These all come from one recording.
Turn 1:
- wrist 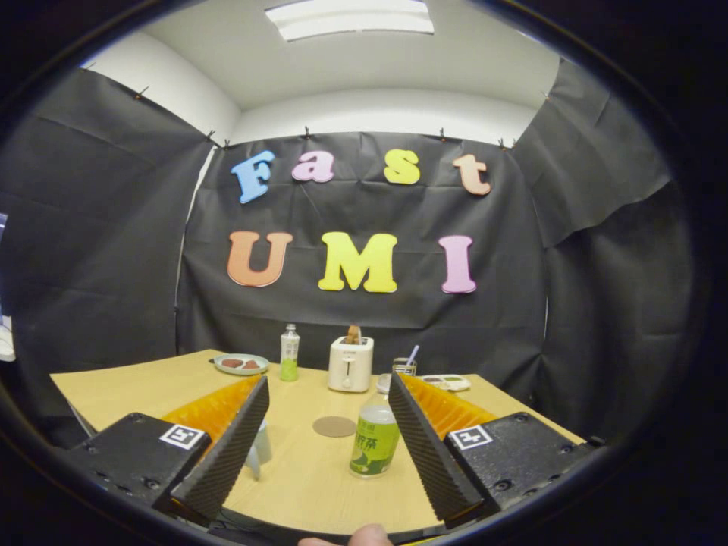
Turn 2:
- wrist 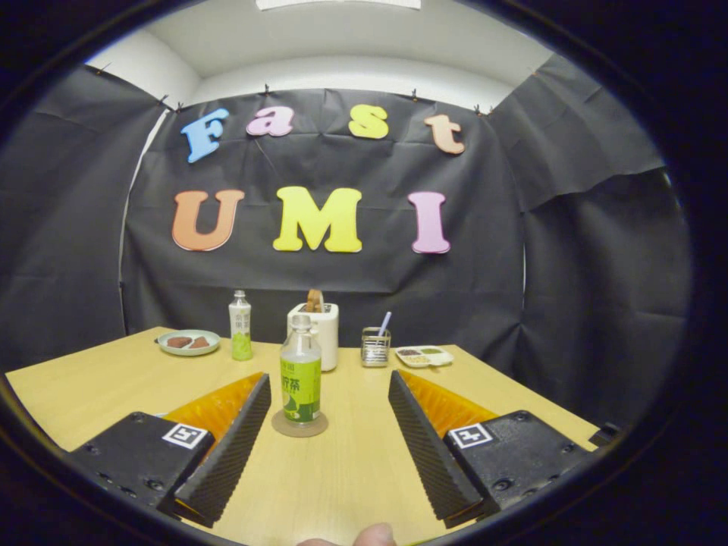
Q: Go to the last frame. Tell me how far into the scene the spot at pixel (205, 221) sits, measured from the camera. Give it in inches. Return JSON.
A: {"estimate_in": 32.0}
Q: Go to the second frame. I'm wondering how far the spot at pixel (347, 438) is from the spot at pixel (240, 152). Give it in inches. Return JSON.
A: {"estimate_in": 46.8}
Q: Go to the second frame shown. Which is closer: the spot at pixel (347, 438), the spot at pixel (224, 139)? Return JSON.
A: {"estimate": "spot at pixel (347, 438)"}
